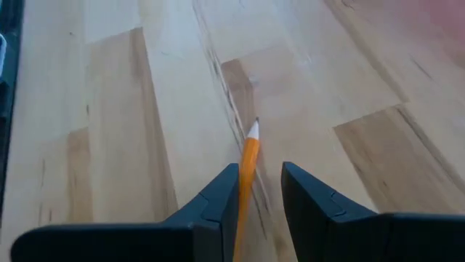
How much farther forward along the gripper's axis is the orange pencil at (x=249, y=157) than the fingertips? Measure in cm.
0.9

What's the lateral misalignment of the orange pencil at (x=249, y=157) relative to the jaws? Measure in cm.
0.4 to the left

